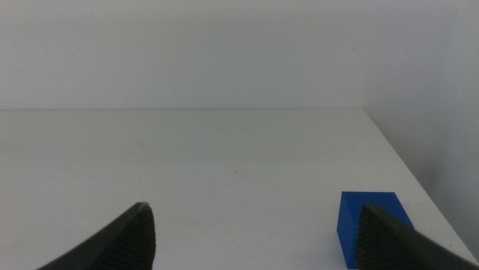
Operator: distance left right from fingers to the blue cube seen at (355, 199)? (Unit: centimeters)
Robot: 10.0cm to the right to line up with the blue cube seen at (355, 199).
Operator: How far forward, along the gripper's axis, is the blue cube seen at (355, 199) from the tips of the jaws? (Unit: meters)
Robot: Around 0.175m forward.
